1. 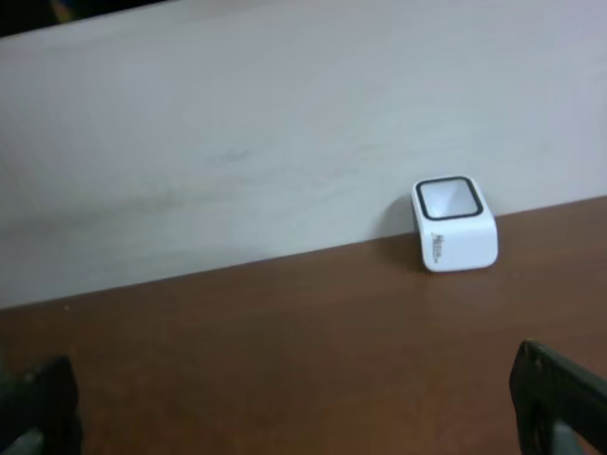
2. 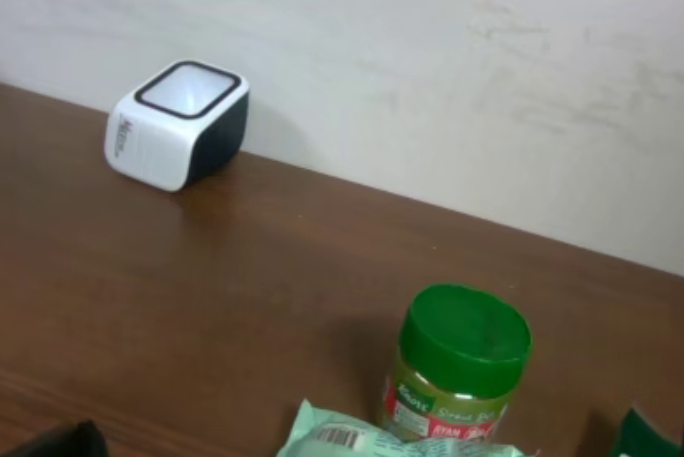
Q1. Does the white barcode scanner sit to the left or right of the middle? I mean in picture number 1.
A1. right

